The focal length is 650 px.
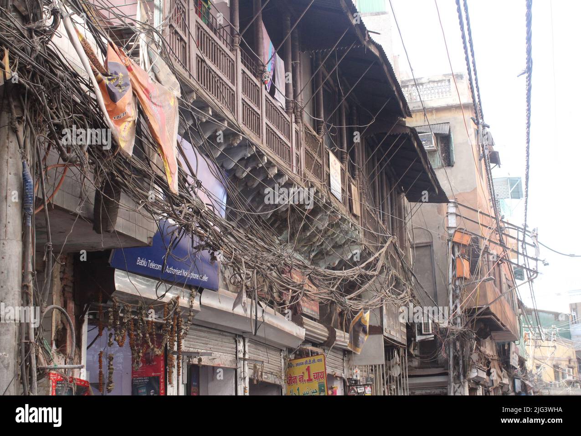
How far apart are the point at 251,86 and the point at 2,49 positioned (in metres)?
5.11

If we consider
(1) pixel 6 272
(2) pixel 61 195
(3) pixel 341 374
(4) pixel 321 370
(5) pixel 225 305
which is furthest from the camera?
(3) pixel 341 374

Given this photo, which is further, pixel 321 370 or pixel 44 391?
pixel 321 370

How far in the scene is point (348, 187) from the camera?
13.6 m

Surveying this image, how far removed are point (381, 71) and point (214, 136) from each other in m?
6.26

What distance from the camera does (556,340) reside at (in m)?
43.2

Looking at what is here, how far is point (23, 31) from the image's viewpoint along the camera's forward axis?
4.55m

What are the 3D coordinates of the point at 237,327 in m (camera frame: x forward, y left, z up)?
(9.58, 0.78, -1.61)

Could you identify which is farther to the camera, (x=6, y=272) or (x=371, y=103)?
(x=371, y=103)

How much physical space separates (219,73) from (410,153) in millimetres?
10456

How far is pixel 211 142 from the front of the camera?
853 centimetres

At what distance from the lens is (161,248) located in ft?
23.9

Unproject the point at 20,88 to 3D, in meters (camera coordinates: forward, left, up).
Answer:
(4.67, 1.94, 0.93)

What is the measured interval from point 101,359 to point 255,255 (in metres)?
1.94

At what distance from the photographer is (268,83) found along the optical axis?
34.0ft

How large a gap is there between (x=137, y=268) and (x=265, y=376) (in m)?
4.58

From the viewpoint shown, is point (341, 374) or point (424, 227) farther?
point (424, 227)

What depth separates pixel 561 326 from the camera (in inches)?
2145

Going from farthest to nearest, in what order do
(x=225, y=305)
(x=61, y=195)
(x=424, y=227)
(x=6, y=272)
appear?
(x=424, y=227)
(x=225, y=305)
(x=61, y=195)
(x=6, y=272)

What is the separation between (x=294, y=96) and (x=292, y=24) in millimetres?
1445

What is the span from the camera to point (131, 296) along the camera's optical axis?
682cm

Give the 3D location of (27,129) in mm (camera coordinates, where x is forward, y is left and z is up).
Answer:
(4698, 1904, 641)

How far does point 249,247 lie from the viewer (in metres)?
7.21
